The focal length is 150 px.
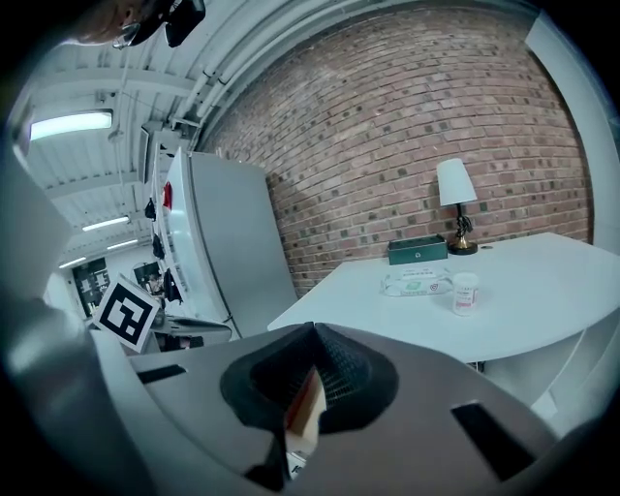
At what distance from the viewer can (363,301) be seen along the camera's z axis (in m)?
0.41

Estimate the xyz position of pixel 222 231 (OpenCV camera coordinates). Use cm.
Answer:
(-46.3, -8.8, 67.8)

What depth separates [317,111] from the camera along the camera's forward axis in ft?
2.43

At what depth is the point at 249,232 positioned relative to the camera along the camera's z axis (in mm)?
826

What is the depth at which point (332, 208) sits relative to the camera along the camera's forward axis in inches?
33.78

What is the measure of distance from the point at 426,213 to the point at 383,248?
0.29 meters

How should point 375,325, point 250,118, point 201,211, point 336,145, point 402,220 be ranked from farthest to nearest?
point 250,118 > point 336,145 > point 402,220 > point 201,211 > point 375,325

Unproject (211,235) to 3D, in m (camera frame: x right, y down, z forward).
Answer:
(-0.489, -0.060, 0.627)

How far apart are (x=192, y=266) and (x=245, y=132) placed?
4.111 feet

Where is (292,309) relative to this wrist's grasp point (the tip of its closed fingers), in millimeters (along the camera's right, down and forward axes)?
(-62, 155, 365)

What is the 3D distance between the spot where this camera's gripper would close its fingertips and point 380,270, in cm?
58.2

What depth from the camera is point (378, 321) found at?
0.30m

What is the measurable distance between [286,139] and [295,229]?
65.6cm

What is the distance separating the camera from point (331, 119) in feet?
2.34

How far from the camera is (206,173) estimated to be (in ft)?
2.03

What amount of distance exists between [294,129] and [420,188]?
87.7 cm

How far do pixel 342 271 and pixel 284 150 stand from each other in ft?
3.00

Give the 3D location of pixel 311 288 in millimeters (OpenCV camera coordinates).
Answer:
(-8, 304, 1088)

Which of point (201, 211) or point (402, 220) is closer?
point (201, 211)

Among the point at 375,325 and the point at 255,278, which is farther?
the point at 255,278

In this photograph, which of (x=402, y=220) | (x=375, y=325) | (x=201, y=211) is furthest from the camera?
(x=402, y=220)

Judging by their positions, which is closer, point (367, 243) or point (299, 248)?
point (367, 243)

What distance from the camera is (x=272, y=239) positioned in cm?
97.8

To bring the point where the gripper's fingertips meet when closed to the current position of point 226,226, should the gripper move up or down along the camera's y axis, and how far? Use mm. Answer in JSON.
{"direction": "up", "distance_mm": 169}

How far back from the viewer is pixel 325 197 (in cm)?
86.5

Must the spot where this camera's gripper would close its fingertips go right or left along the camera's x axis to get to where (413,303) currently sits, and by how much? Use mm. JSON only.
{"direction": "right", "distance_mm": 263}

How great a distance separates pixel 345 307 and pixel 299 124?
3.648 ft
